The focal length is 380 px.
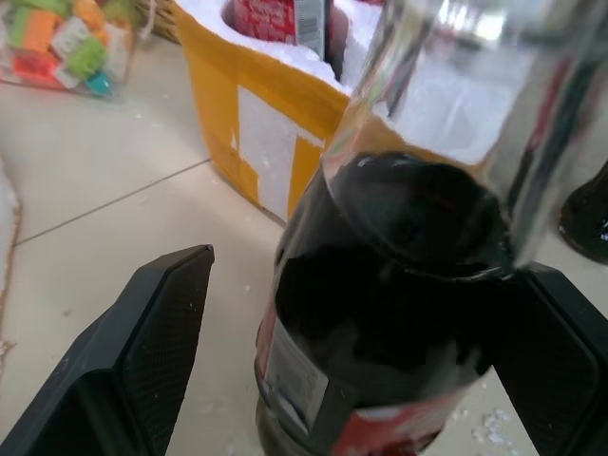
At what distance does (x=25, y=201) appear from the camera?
0.232m

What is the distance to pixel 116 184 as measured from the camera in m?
0.250

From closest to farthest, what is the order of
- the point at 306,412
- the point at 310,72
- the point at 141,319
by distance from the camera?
the point at 141,319
the point at 306,412
the point at 310,72

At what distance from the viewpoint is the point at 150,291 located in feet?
0.229

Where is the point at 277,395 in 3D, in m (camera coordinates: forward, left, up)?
(0.091, 0.006, -0.041)

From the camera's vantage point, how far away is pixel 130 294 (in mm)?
69

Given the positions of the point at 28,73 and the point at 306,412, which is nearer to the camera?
the point at 306,412

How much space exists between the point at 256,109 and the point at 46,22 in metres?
0.229

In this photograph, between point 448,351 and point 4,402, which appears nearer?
point 448,351

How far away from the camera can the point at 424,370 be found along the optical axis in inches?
2.75

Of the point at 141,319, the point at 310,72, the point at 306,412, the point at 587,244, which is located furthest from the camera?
the point at 587,244

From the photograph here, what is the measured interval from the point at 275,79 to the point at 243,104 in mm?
31

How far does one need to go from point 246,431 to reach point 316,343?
0.341 feet

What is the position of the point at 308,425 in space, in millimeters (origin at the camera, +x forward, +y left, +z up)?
(88, -1, -46)

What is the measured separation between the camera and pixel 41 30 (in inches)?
11.25

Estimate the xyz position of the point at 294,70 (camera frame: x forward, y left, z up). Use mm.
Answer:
(151, 4, 64)

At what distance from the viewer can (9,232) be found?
7.99 inches

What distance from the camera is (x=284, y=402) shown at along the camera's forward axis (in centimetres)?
9.0

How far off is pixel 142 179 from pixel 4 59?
0.166 meters

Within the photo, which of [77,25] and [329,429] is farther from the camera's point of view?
[77,25]

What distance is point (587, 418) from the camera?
0.060 metres

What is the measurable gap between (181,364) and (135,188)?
0.652 ft

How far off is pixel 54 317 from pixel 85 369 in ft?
0.508
